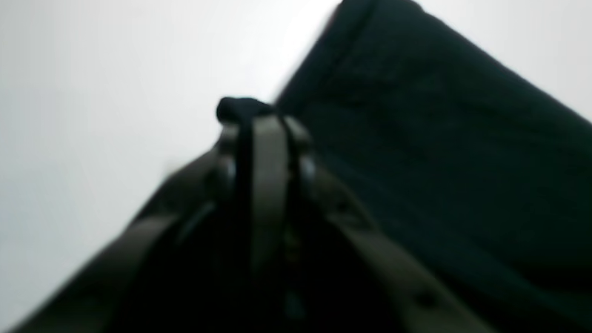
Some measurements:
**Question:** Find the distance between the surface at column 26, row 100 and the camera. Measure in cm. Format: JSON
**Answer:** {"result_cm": 16.8}

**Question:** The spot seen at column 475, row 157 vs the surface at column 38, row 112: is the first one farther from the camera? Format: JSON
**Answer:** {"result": true}

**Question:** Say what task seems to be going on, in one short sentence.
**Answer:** The gripper seems to be handling a piece of dark cloth, perhaps to fold or move it.

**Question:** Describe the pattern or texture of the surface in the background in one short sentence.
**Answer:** It looks plain and smooth, with no clear pattern.

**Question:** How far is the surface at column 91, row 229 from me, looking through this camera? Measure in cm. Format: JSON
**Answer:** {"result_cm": 17.1}

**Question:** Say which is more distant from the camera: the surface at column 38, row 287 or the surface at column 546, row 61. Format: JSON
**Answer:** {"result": "surface at column 546, row 61"}

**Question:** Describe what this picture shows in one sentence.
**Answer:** A blurry close-up shows dark, bunched-up fabric on a pale surface, with a dark gripper reaching in from the bottom.

